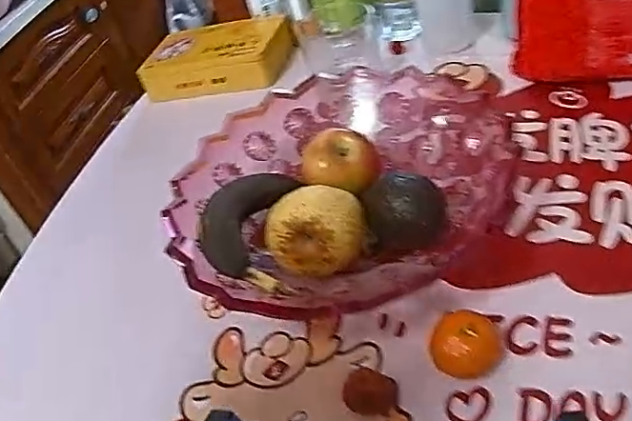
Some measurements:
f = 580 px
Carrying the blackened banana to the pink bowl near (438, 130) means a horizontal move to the right in the frame.
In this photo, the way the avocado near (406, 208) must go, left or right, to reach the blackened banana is left.
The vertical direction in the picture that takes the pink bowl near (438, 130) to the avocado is down.
